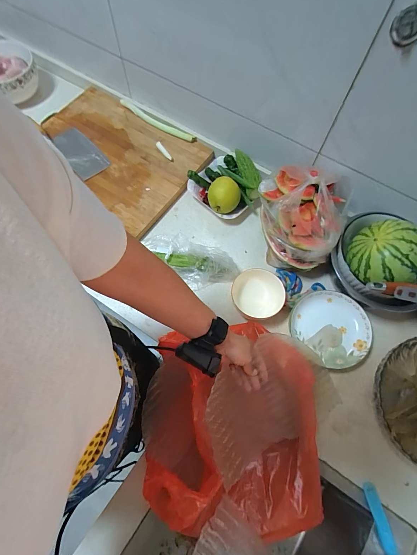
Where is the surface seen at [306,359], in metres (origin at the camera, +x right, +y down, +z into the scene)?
(0.203, 0.172, 0.541)

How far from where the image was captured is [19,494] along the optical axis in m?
0.162

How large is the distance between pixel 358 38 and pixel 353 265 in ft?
1.518

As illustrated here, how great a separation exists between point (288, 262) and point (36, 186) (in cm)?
52.2

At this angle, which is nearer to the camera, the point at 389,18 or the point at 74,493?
the point at 74,493

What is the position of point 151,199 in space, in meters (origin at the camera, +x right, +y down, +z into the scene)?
(-0.153, -0.205, 0.732)

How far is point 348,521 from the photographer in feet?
1.847

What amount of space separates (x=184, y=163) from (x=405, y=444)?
82.6 cm

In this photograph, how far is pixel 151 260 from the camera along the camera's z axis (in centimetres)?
37.2

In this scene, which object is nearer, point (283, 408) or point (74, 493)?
point (74, 493)

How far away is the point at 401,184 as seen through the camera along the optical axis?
63.0 centimetres

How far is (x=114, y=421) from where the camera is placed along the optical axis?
327mm

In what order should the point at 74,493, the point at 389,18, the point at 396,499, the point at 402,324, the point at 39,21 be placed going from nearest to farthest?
the point at 74,493, the point at 389,18, the point at 396,499, the point at 402,324, the point at 39,21

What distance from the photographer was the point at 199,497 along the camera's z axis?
0.388 metres

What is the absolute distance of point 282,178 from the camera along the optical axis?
61.1 centimetres

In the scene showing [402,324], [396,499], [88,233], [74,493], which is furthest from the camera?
[402,324]

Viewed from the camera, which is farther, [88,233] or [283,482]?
[283,482]

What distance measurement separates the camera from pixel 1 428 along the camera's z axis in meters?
0.162

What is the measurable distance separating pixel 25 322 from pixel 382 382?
0.595 meters

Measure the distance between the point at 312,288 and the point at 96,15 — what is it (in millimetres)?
881

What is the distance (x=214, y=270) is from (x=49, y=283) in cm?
46.4

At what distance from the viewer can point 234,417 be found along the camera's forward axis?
17.32 inches

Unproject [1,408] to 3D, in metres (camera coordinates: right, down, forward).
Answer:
(-0.134, 0.085, 0.164)
